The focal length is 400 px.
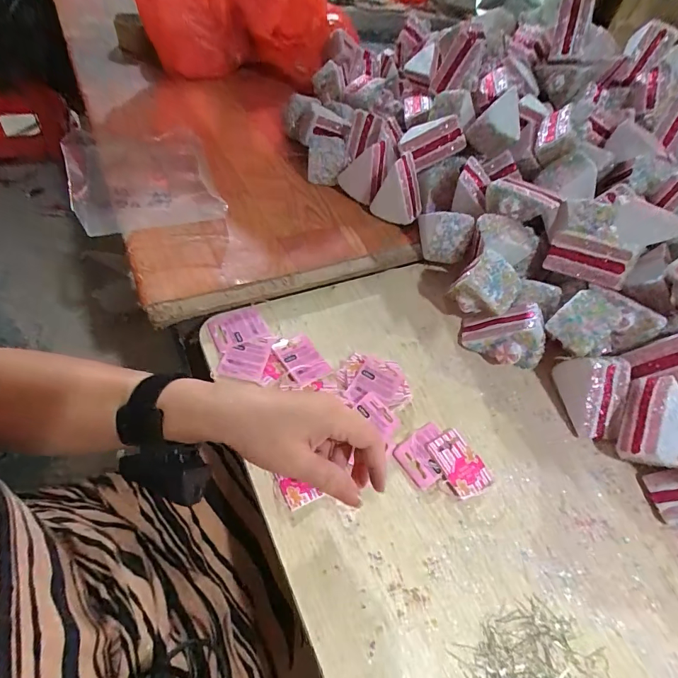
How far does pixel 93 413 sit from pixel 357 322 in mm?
289

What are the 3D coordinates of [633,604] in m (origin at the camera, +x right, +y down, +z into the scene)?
(0.254, 0.230, 0.346)

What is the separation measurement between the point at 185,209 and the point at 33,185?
1.764 metres

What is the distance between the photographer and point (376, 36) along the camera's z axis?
980 millimetres

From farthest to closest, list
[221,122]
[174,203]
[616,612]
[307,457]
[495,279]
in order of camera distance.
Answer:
[221,122], [174,203], [495,279], [616,612], [307,457]

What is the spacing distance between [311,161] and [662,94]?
53.7 centimetres

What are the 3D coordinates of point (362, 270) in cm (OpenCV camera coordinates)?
(3.1, -9.0, 52.4)

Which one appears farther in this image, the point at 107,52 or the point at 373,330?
the point at 107,52

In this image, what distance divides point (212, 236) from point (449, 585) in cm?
47.0

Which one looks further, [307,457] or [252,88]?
[252,88]

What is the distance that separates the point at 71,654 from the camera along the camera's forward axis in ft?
0.783

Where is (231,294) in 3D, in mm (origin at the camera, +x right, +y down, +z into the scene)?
(-125, -52, 466)

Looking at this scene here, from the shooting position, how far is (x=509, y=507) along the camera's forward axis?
38.0 cm

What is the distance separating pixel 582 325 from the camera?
426 millimetres

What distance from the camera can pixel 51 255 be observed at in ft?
5.260

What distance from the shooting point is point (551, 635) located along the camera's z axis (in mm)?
321

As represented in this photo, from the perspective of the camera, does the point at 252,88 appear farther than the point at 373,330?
Yes

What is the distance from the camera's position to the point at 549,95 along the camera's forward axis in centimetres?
64.6

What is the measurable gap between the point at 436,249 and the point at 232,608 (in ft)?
1.592

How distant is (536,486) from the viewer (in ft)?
1.299

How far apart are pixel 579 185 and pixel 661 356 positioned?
0.241 meters

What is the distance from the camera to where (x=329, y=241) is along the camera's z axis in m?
0.552

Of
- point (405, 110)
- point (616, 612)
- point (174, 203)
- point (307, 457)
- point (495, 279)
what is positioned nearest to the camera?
point (307, 457)
